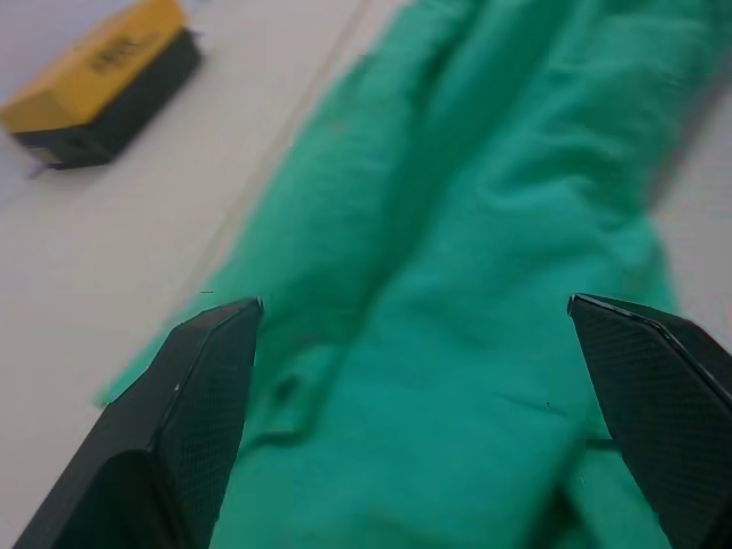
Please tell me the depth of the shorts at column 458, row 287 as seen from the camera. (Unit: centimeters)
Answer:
15.7 centimeters.
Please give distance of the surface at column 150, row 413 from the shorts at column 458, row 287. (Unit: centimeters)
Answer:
11.5 centimeters.
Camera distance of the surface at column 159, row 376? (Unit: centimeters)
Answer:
6.6 centimeters.
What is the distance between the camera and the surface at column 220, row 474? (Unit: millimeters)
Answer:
74 millimeters.
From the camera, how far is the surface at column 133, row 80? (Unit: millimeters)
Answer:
458 millimeters.
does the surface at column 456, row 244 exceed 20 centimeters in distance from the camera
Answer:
No.
